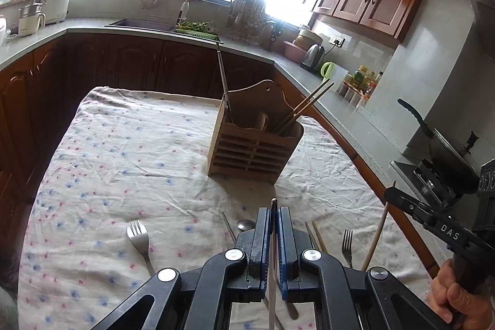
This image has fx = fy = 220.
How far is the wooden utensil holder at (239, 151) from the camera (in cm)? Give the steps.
Physical size ~ 14.9 cm
Edge pixels: (212, 135), (288, 159)
Apparent size = sqrt((288 - 212)**2 + (159 - 135)**2) = 80 px
Depth = focal length * physical size / apparent size = 220 * 14.9 / 80 = 41.0 cm
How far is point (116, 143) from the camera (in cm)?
34.9
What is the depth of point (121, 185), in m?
0.291
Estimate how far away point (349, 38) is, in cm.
148.1
